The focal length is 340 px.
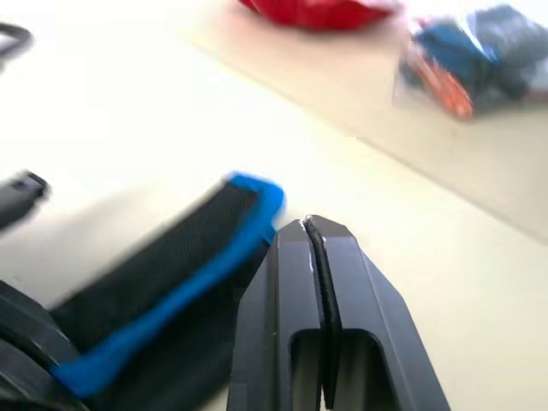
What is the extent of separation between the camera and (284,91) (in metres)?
0.252

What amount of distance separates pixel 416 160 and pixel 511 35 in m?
0.129

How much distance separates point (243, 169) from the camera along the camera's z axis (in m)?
0.187

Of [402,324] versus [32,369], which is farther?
[32,369]

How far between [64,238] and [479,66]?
0.281m

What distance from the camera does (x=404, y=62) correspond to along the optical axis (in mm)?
262

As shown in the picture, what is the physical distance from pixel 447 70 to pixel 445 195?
0.114m

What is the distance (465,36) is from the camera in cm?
23.1

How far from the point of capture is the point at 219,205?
0.164 m

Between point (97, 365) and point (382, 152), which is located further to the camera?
point (382, 152)

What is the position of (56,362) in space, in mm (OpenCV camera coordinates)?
(-70, 51, 107)

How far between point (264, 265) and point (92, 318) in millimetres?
91

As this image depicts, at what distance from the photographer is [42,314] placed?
118 mm

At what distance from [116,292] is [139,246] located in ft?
0.077

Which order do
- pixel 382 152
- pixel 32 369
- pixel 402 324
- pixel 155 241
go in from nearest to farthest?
pixel 402 324, pixel 32 369, pixel 155 241, pixel 382 152

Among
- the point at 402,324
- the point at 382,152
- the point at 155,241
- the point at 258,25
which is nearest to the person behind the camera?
the point at 402,324

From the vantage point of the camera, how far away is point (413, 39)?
9.77 inches

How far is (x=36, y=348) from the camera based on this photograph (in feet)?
0.346

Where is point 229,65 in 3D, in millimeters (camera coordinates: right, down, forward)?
(-37, -114, 276)

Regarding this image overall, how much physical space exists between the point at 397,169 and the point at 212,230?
114mm

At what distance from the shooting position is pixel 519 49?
0.764 ft

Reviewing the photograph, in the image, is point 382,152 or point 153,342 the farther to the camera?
point 382,152

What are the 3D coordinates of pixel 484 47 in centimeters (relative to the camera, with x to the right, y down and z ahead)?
(14.7, -10.9, 23.1)
